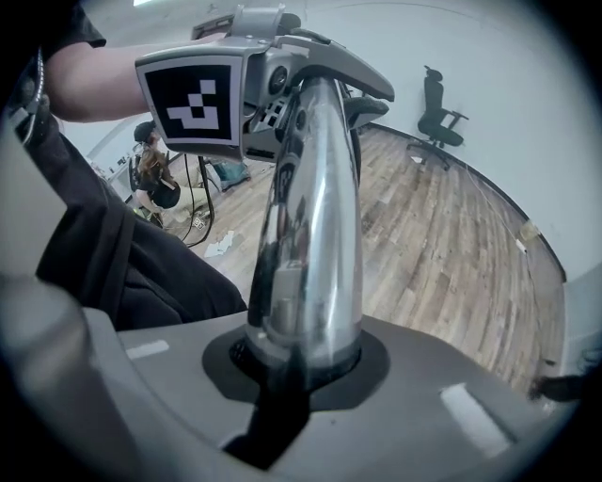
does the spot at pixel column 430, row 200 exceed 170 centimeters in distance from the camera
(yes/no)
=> No
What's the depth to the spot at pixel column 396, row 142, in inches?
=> Somewhere near 64.3 inches.
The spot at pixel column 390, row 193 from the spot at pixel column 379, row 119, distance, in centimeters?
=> About 175.9 centimeters, straight-line.
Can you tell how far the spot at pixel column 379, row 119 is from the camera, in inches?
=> 70.2 inches.
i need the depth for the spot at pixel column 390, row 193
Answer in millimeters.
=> 1117 millimeters or so.
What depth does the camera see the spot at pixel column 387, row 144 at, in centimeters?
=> The spot at pixel column 387, row 144 sits about 160.5 centimeters away.
